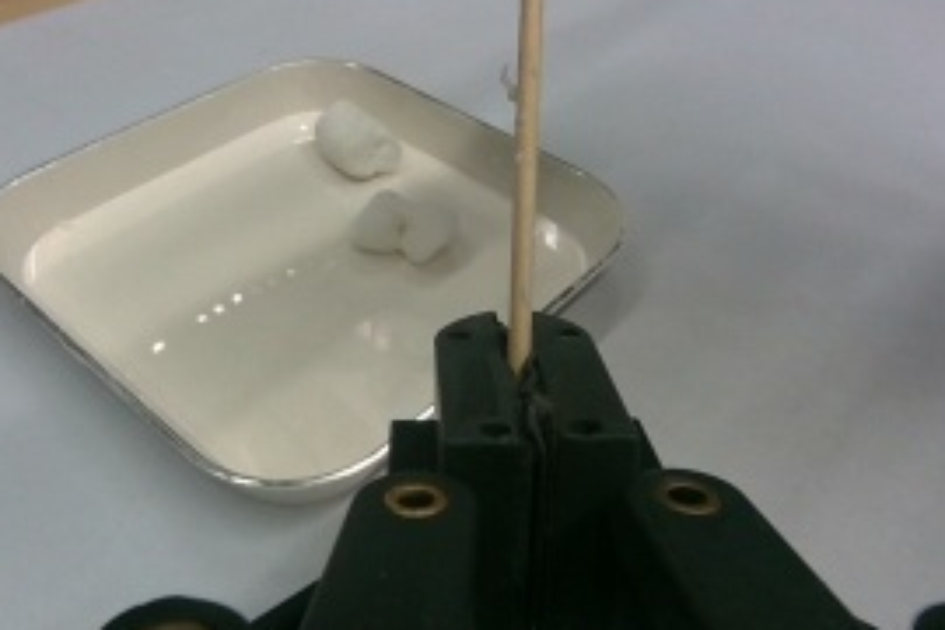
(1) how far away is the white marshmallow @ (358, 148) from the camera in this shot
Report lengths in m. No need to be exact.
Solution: 0.26 m.
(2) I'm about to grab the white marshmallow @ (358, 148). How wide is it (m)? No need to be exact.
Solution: 0.02 m.
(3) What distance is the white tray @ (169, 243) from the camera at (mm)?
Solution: 237 mm.
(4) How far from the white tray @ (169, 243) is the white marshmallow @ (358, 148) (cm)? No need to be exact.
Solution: 7 cm.
